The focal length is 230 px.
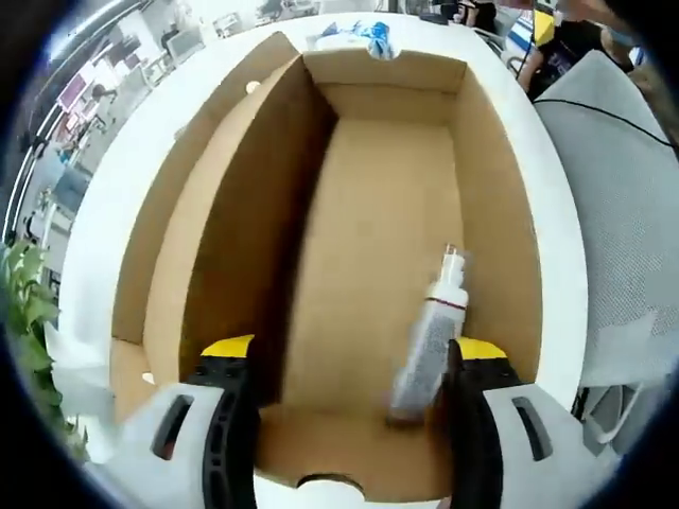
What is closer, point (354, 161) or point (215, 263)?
point (215, 263)

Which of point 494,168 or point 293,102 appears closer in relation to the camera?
point 494,168

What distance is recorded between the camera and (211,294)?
100mm

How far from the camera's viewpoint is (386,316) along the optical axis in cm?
15.4

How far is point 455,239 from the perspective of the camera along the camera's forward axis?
16.9 centimetres

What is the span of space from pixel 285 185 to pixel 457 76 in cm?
18.4

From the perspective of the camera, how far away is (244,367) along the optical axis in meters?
0.08

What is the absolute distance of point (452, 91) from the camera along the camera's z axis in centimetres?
16.1

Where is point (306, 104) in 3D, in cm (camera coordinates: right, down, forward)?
(-3.9, -13.1, 17.4)

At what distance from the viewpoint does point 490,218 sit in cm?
12.3

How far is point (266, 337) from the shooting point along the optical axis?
149 millimetres

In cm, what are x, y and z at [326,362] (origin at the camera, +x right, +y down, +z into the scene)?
(-1.6, 8.3, 14.7)

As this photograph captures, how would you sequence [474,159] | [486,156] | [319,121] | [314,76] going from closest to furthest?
[486,156] < [474,159] < [314,76] < [319,121]

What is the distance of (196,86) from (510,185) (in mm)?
641

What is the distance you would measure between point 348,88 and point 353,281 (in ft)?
0.60

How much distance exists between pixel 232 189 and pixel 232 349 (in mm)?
86

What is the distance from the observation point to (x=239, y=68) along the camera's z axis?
162mm

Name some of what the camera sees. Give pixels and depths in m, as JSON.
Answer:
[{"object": "small tube", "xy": [429, 339], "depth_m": 0.116}]
